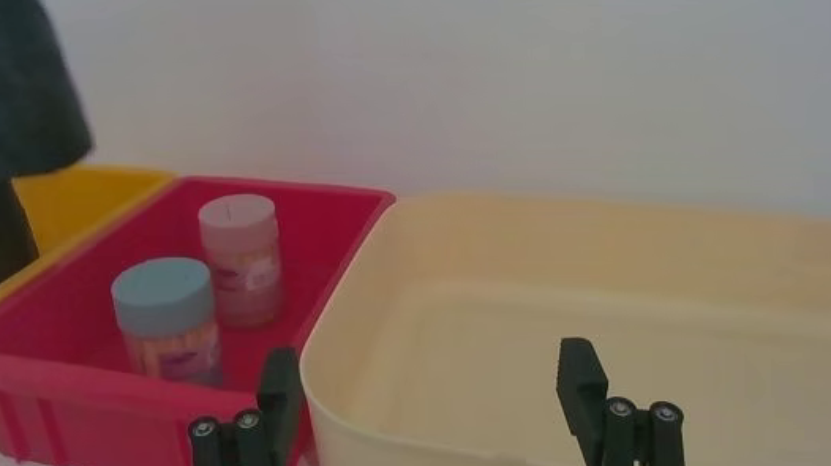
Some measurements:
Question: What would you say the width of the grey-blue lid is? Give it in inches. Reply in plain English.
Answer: About 1.9 inches across.

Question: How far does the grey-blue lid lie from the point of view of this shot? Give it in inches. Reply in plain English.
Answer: The grey-blue lid sits about 12.4 inches away.

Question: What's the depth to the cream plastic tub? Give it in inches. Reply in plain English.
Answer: Looks like 16.7 inches.

